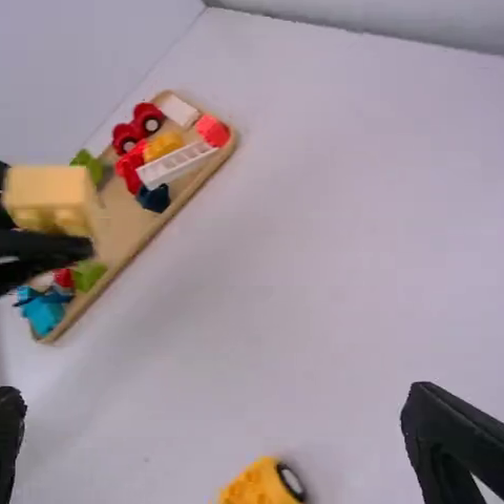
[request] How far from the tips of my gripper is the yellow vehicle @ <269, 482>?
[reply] I'd put it at 20.7 cm.
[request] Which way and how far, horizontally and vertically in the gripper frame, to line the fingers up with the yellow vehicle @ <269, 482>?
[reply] It's 3.5 cm to the right and 17.5 cm down.
